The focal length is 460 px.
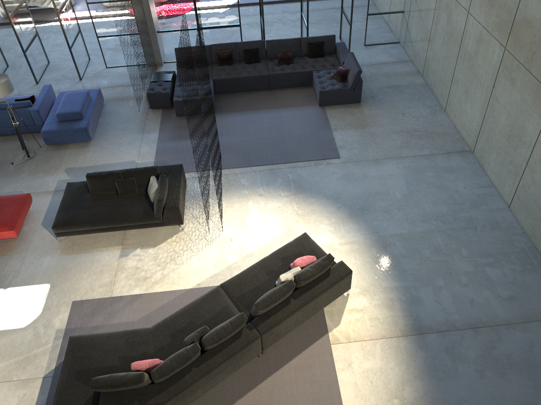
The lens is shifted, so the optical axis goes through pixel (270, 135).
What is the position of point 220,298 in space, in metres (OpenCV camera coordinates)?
(-0.68, 2.23, 6.29)

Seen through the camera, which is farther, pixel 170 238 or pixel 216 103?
pixel 216 103

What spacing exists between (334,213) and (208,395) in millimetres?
3435

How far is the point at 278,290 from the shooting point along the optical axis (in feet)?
19.6

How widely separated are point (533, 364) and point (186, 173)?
20.2 feet

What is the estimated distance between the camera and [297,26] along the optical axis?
1352 centimetres

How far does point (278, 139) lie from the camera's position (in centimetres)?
951

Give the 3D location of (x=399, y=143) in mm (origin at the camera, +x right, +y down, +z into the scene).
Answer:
(2577, 176, 9248)

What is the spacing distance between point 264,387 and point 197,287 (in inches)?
69.0

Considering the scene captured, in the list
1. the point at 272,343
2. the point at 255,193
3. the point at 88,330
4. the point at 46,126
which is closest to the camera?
the point at 272,343

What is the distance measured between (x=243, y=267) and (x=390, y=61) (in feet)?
22.8

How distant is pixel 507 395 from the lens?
5.57 m

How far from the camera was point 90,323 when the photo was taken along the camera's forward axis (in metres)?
6.52

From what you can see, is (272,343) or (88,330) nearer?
(272,343)

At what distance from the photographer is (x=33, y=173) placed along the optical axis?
9.05 metres

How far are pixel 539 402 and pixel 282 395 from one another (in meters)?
3.05

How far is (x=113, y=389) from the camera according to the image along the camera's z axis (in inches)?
203

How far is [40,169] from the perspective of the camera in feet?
29.9

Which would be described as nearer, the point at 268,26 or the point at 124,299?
the point at 124,299

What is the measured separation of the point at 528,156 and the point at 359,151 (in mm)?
2985

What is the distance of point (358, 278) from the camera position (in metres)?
6.90

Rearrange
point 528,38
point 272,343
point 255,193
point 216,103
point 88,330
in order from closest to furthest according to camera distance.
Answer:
point 272,343, point 88,330, point 528,38, point 255,193, point 216,103

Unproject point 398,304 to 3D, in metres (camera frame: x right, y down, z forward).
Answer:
(1.81, 2.40, 6.56)
